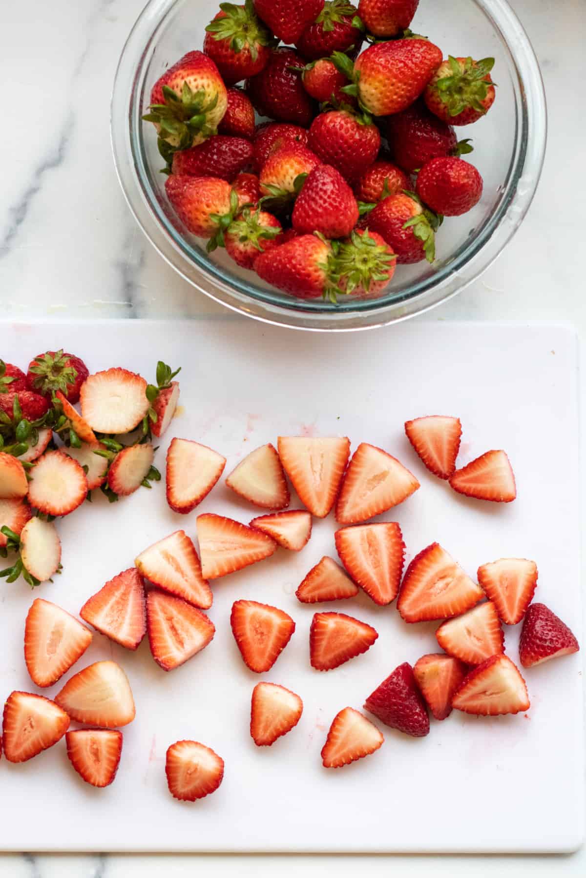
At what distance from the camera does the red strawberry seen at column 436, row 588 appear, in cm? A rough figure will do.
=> 57
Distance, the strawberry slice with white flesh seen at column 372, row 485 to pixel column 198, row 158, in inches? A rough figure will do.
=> 6
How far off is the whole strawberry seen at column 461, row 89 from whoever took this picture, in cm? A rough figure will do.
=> 51
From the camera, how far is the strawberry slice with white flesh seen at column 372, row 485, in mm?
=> 566
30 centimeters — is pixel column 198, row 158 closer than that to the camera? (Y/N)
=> N.
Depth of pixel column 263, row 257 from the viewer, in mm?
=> 514
